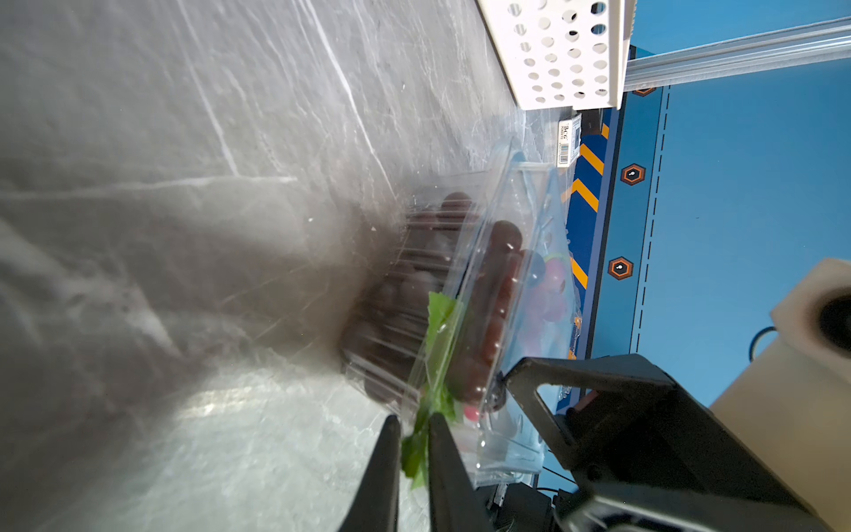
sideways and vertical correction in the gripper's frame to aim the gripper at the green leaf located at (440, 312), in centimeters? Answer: 0.9 cm to the right, 2.2 cm up
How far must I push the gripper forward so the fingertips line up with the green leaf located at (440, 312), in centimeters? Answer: 2.9 cm
